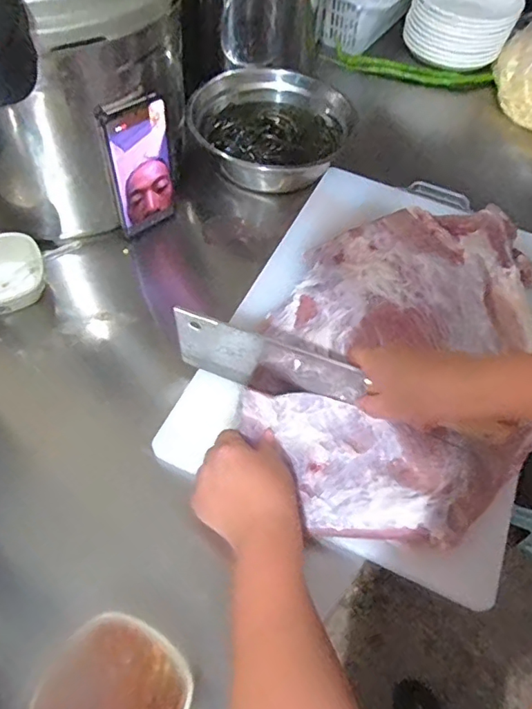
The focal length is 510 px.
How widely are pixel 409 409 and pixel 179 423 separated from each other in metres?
0.238

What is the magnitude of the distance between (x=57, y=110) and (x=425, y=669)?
1.221 m

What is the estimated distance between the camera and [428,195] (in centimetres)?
70.3

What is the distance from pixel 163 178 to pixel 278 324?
0.234 m

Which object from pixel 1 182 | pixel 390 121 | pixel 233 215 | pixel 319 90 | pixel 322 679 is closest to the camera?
pixel 322 679

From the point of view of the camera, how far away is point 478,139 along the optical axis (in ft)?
2.806

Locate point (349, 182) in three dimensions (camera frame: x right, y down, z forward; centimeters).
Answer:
(11.3, -23.2, 68.8)

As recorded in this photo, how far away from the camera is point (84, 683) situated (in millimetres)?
370

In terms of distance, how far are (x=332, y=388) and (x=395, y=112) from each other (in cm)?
63.6

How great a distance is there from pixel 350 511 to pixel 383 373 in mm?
121

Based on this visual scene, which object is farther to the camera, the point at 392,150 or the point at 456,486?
the point at 392,150

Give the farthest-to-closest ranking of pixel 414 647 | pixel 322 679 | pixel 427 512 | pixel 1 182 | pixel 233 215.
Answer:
pixel 414 647, pixel 233 215, pixel 1 182, pixel 427 512, pixel 322 679

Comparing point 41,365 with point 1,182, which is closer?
point 1,182

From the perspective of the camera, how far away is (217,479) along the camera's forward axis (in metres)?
0.404

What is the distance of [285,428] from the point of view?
0.464 meters

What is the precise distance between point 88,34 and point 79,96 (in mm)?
126

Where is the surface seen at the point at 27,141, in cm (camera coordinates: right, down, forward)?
(-26.3, -23.6, 56.3)

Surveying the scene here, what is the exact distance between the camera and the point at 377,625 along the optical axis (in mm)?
1136

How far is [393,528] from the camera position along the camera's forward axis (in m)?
0.419

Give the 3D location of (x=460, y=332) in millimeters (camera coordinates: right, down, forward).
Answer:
(184, -21, 483)

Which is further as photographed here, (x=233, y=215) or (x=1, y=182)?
(x=233, y=215)

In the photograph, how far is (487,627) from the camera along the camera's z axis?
3.804 feet

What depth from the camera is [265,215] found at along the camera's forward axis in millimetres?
763
